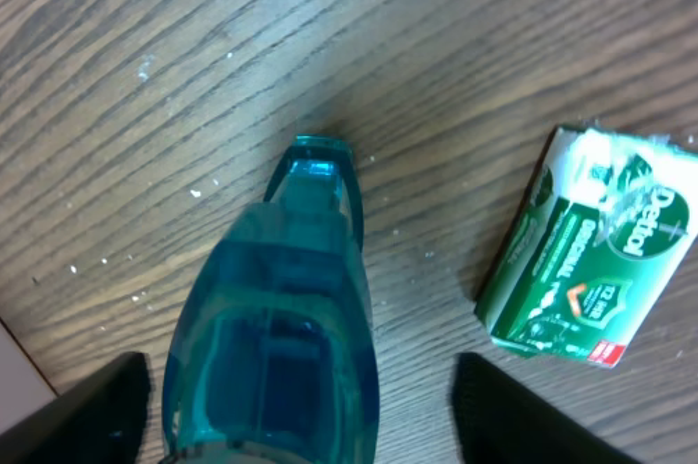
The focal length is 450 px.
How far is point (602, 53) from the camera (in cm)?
16.9
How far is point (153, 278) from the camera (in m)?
0.218
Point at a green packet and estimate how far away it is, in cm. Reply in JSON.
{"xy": [626, 193], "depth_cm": 15.6}
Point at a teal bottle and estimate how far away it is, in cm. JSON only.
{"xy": [271, 371], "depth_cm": 6.6}
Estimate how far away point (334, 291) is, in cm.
7.9
